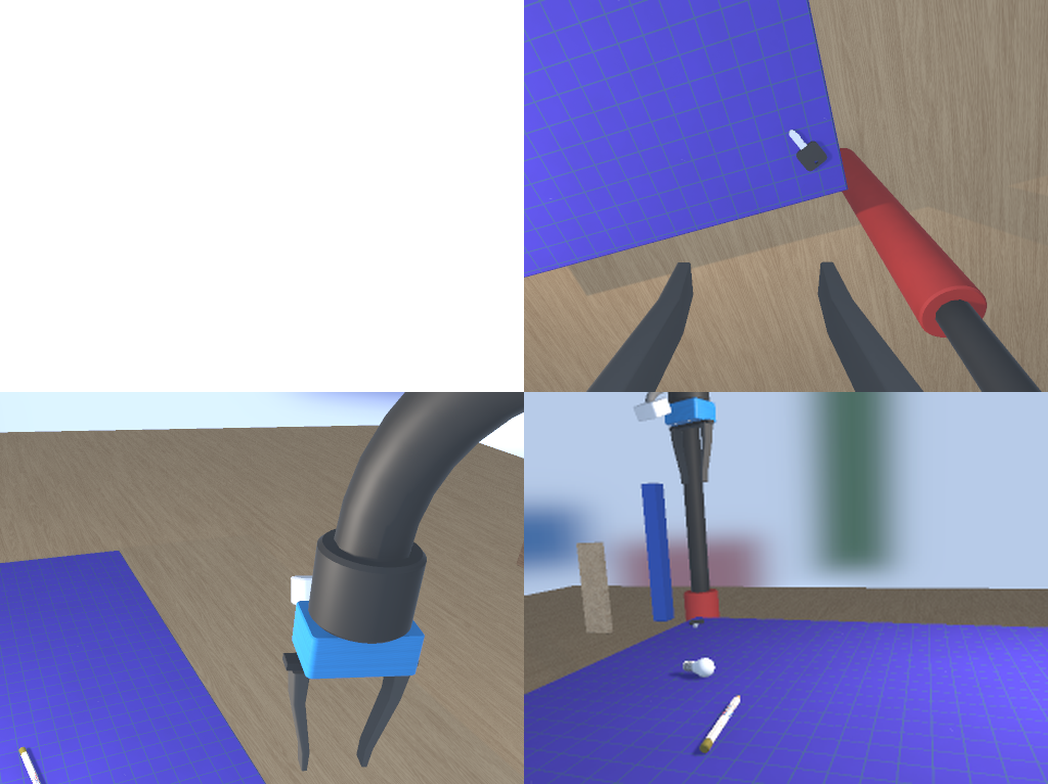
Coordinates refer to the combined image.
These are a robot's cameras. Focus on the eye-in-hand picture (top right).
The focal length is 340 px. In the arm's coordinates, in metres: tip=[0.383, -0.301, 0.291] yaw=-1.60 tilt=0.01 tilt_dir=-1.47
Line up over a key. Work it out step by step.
Key: pixel (808, 153)
Spot straight below the gripper: (754, 119)
Error right in the image ≈ 0.060 m
Error up in the image ≈ -0.036 m
Image right, in the arm's axes = (cos(yaw), sin(yaw)) = (cos(-1.60), sin(-1.60)) = (-0.029, -1.000)
Image up, in the arm's axes = (-sin(yaw), cos(yaw)) = (1.000, -0.029)
Move = error right · image right + error up · image up = 0.060 · (-0.029, -1.000) + (-0.036) · (1.000, -0.029) = (-0.038, -0.059) m
Goal = tip + move = (0.383, -0.301) + (-0.038, -0.059) = (0.345, -0.360) m
Length of the move = √((-0.038)² + (-0.059)²) = 0.070 m
Lined up before moving (within 0.02 m)? 0.070 ≥ 0.02, so no
